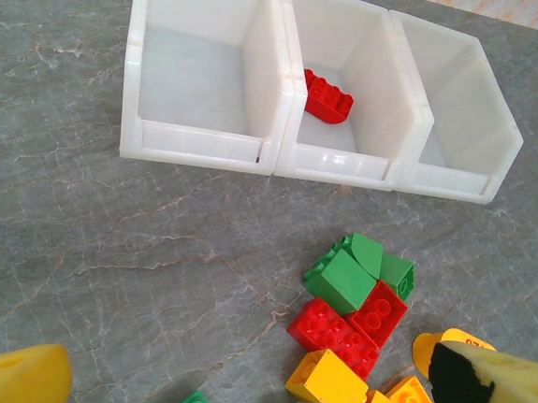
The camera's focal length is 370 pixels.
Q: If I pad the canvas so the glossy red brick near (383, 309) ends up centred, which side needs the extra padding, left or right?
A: right
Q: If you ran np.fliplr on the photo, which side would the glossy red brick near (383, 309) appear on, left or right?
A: left
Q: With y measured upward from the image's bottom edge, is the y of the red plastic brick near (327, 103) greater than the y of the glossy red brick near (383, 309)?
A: yes
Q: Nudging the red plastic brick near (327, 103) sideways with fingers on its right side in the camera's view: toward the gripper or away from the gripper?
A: toward the gripper
